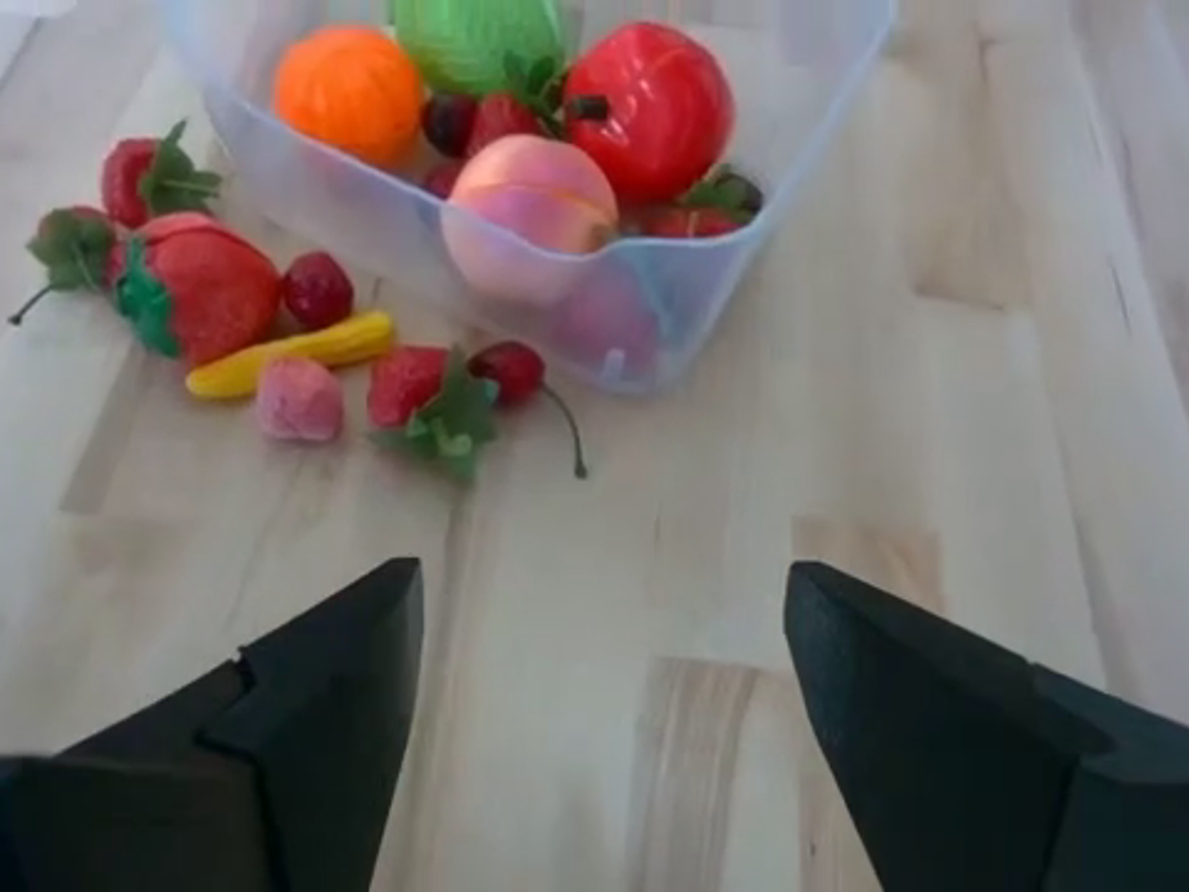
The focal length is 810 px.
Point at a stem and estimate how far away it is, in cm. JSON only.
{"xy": [578, 454], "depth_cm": 24.7}
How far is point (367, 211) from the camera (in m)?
0.248
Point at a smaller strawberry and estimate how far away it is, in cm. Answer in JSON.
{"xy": [144, 179], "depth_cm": 26.3}
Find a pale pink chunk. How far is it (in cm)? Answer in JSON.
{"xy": [298, 400], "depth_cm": 23.4}
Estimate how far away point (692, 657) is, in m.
0.224
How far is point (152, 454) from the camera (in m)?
0.247
